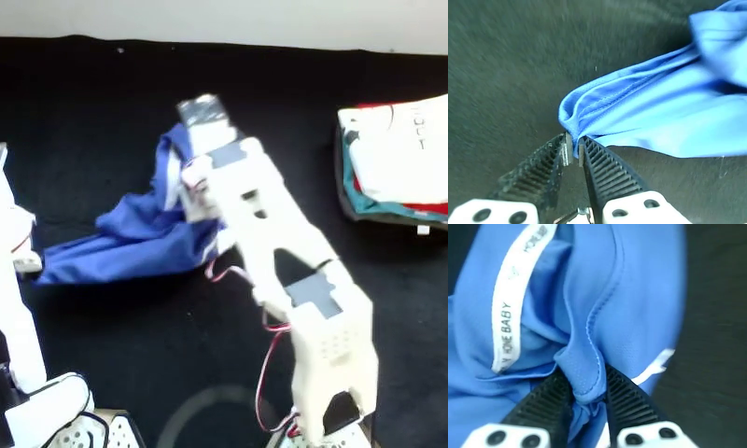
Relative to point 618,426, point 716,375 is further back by 75 millimeters.
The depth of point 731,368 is 155 millimeters.
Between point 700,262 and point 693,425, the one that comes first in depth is point 700,262.
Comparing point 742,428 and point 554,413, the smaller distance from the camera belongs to point 554,413.
